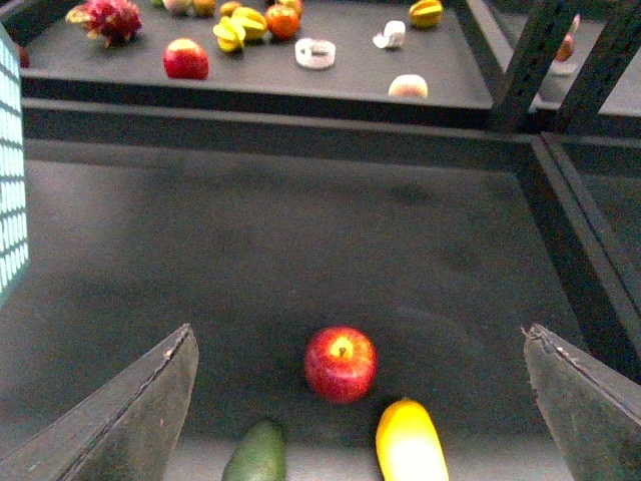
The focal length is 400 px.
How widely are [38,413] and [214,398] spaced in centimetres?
18.9

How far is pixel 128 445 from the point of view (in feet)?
0.231

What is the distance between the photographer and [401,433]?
1.252 ft

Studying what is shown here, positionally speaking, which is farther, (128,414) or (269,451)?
(269,451)

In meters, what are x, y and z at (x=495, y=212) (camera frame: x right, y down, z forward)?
(0.285, -0.054, 0.652)

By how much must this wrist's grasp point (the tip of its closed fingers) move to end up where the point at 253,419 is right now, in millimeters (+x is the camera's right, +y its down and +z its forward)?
(-80, 163, 324)

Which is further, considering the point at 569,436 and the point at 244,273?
the point at 244,273

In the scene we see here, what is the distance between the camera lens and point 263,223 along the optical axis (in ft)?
2.024

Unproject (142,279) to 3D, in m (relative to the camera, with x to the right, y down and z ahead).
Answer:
(-0.244, 0.046, 0.542)

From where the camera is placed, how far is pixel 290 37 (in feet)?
3.502

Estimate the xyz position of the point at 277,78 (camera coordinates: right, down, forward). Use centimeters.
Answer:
(-10.0, -38.5, 91.7)

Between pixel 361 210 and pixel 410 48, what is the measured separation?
25.27 inches

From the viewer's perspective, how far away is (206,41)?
1.035 m

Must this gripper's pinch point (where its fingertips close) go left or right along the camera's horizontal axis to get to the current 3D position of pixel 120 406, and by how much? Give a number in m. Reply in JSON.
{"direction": "left", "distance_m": 0.043}

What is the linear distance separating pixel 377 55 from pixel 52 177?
784mm

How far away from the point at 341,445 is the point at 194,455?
14.9 cm

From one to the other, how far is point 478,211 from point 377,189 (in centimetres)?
16.9

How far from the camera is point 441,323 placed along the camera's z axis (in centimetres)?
51.2

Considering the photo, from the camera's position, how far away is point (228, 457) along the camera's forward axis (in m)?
0.400

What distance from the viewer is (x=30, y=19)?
3.292 ft

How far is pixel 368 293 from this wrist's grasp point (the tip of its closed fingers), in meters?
0.445

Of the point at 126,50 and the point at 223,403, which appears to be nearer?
the point at 223,403

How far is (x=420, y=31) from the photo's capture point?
1125 mm

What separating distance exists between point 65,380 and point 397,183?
55.0 cm

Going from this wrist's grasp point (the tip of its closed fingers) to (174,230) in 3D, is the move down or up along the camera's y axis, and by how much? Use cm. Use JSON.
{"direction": "up", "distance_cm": 4.5}

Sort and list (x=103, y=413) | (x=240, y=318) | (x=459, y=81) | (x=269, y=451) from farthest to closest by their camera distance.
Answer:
1. (x=459, y=81)
2. (x=240, y=318)
3. (x=269, y=451)
4. (x=103, y=413)

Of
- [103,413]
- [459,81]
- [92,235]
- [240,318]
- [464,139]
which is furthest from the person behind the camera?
[459,81]
